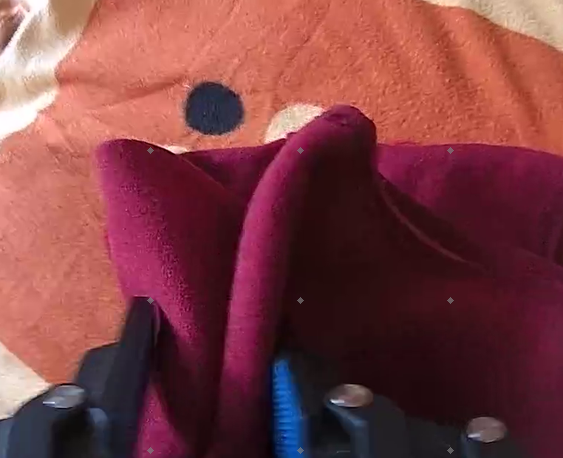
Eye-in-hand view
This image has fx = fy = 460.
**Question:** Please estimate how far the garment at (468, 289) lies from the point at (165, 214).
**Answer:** 95 millimeters.

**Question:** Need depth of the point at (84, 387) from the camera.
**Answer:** 80 millimeters.

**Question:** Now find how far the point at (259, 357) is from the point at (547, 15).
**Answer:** 198 millimeters.

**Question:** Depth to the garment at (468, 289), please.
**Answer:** 136 millimeters.

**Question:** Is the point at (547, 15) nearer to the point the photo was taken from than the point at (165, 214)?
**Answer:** No.

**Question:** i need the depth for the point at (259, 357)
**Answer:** 100 millimeters.

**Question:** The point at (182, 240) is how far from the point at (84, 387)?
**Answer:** 47 millimeters.

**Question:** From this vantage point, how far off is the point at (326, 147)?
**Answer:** 121 millimeters.

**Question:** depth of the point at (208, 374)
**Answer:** 102 millimeters.

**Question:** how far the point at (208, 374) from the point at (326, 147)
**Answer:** 65 millimeters.

